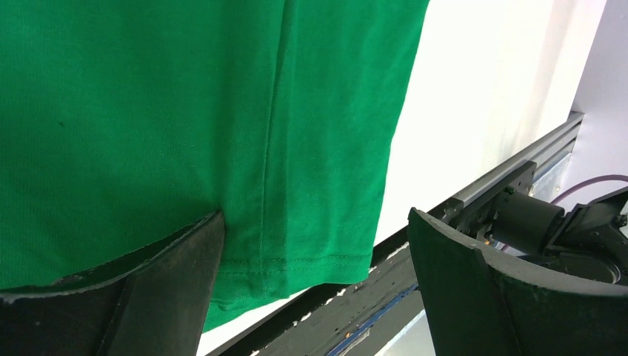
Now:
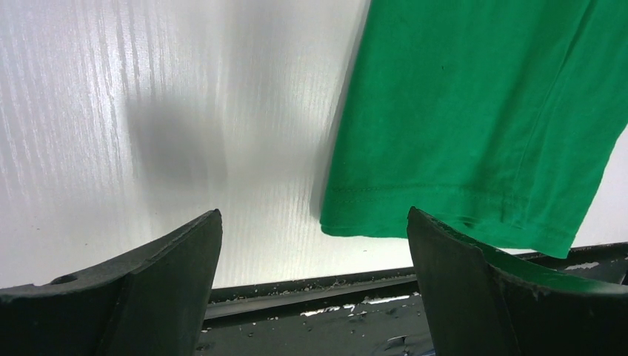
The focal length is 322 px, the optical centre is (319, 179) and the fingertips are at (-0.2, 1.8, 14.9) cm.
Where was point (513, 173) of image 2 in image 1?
[257, 231]
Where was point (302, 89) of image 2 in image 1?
out of view
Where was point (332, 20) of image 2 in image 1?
out of view
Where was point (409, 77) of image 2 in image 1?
out of view
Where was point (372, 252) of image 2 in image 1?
out of view
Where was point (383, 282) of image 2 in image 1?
out of view
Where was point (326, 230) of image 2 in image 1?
out of view
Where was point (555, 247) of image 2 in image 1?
[352, 273]
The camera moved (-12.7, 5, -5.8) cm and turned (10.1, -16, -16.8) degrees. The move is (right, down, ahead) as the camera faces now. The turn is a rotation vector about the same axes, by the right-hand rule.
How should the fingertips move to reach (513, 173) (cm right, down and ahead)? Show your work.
Match in image 1: (257, 231)
Lens distortion: small
With the camera's turn undone = (257, 231) rotated by (-10.1, 16, 16.8) degrees = (325, 282)
Disparity in x = 325 - 513 = -188 px
Pixels from centre = 325 - 319 = 6 px
Depth = (focal length * move right - pixels from centre * move ahead) / disparity = (322 * (-12.7) - 6 * (-5.8)) / (-188) = (-4089.4 - (-34.8)) / (-188) = -4054.6 / (-188) = 21.6 cm
Right of the camera ~ 13.2 cm
Down from the camera ~ -0.4 cm
From the fingertips = (right, down, depth) - fingertips = (13.2, -0.4, 21.6) - (-0.2, 1.8, 14.9) = (13.4, -2.2, 6.7) cm
Between the fingers? no
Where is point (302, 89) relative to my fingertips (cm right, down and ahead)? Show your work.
Match in image 1: out of view, so can't triangulate
Depth by eye ~ 15.7 cm
Right of the camera = (x - centre x) * depth / focal length = (302 - 319) * 15.7 / 322 = -0.8 cm
Down from the camera = (y - centre y) * depth / focal length = (89 - 179) * 15.7 / 322 = -4.4 cm
From the fingertips = (right, down, depth) - fingertips = (-0.8, -4.4, 15.7) - (-0.2, 1.8, 14.9) = (-0.6, -6.2, 0.8) cm
Between the fingers? no
